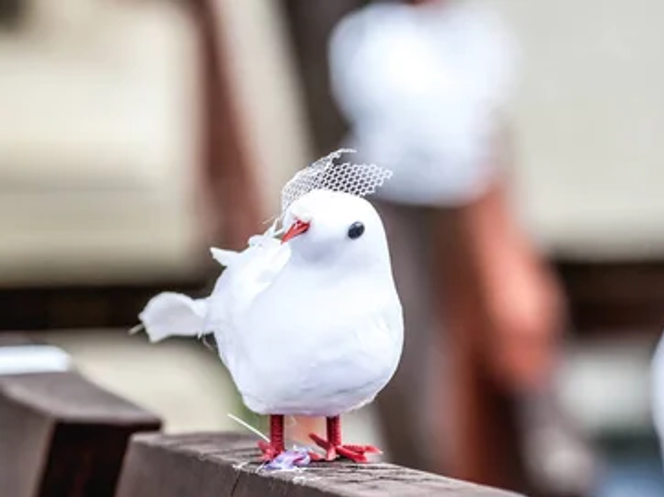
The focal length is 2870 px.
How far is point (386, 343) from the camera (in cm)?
68.8
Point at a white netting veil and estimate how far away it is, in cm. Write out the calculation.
Position in the image: (334, 178)
Opposite edges: (283, 187), (391, 171)
Apparent size = √((391 - 283)² + (187 - 171)²) = 109 px
True size ≈ 2.7 cm
Distance from the camera = focal length · true size / apparent size = 2870 · 2.7 / 109 = 71.1 cm
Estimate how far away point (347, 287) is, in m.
0.686
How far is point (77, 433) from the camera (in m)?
0.831
